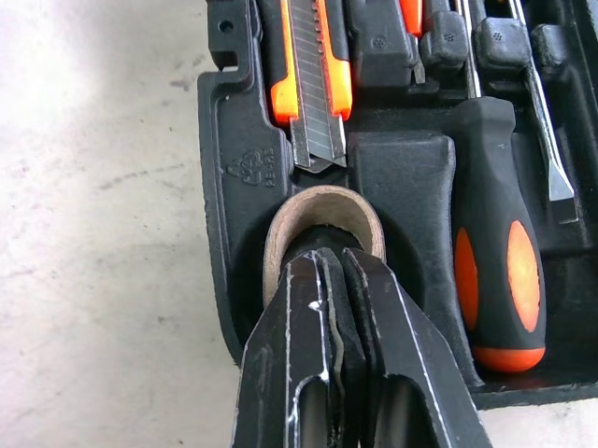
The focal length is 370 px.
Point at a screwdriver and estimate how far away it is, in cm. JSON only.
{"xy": [306, 41], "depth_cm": 12.5}
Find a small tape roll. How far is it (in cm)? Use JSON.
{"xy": [333, 205], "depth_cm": 10.3}
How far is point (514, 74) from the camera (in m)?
0.13
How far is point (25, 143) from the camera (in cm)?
13.4
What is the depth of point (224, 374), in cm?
12.0
